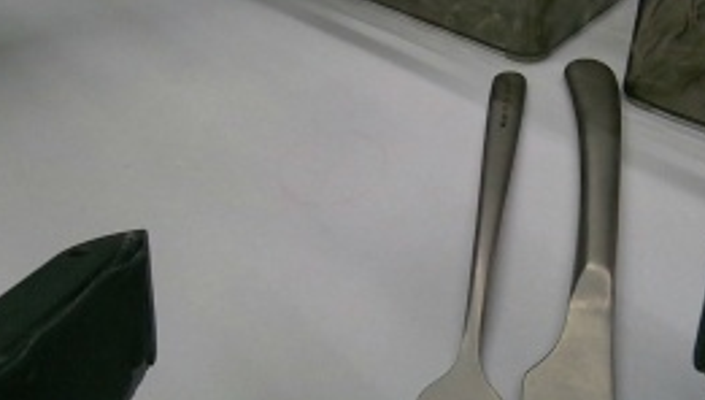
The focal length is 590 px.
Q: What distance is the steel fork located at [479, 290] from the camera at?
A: It's roughly 0.161m from the lens.
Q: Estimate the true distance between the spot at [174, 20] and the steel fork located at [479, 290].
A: Just about 0.232m.
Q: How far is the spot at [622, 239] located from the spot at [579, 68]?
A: Just about 0.081m.
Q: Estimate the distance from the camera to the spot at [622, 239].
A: Roughly 0.168m from the viewpoint.
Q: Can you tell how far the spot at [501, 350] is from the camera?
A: Around 0.150m.
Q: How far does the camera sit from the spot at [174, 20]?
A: Somewhere near 0.312m.
